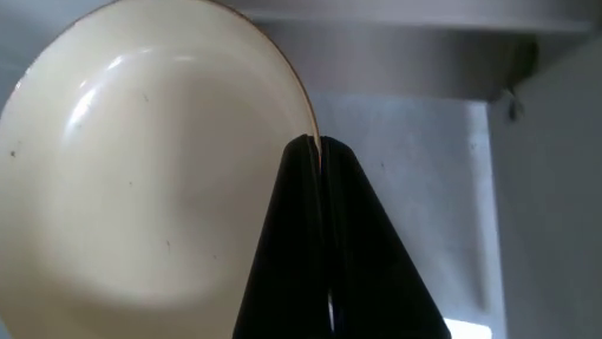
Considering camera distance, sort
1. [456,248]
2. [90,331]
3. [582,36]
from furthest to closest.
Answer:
[456,248]
[582,36]
[90,331]

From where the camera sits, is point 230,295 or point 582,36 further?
point 582,36

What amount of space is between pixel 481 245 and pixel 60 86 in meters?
0.73

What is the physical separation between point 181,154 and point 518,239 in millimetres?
499

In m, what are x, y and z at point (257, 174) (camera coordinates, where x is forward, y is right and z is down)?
(0.166, -0.019, 0.002)

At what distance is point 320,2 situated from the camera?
1.240ft

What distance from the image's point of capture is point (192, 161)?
17.3 centimetres

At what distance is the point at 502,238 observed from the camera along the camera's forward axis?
1.958 feet

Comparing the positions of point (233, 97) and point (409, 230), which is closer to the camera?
point (233, 97)

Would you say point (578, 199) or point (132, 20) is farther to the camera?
point (578, 199)

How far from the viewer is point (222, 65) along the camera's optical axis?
16.5 cm

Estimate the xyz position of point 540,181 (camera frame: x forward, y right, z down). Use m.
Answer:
(0.447, 0.272, 0.013)

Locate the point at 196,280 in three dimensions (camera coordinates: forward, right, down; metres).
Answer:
(0.169, -0.046, 0.048)

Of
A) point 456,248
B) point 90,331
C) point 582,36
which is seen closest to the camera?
point 90,331

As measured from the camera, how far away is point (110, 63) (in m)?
0.17

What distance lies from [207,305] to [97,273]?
0.05m

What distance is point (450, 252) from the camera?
736 mm

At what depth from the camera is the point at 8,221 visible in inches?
6.42

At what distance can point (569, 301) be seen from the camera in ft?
1.26

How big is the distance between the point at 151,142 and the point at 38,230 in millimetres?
63

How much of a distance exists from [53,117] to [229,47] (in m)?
0.09

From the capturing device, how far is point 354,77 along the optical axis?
2.142ft

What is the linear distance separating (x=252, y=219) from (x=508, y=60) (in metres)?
0.58
